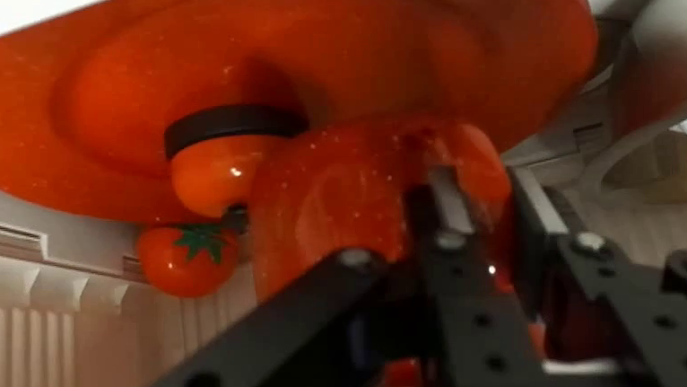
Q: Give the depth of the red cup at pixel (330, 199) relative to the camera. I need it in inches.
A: About 6.8 in from the camera.
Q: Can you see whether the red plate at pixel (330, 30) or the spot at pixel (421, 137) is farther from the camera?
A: The red plate at pixel (330, 30), it's more distant.
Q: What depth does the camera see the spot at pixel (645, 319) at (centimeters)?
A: I'd estimate 10.0 cm.
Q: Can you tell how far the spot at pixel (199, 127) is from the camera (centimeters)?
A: Its depth is about 27.5 cm.
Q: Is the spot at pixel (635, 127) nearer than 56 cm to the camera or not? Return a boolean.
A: true
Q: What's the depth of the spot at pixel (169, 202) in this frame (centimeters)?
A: Roughly 35.7 cm from the viewpoint.
